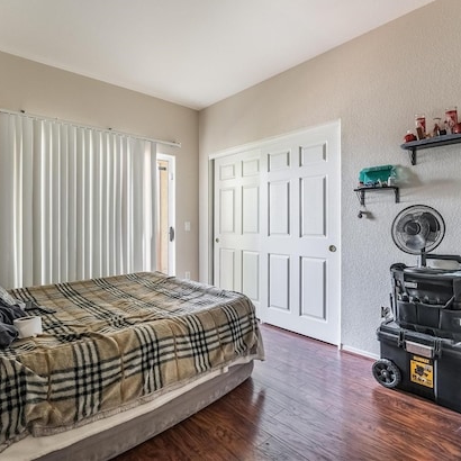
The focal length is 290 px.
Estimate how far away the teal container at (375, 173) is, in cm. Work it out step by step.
Opposite edges: (358, 177), (396, 173)
Actual span ≈ 30.4 cm
Apparent span = √((396 − 358)² + (177 − 173)²) = 38 px
Depth = focal length × actual span ÷ apparent span = 290 × 30.4 ÷ 38 = 232.0 cm
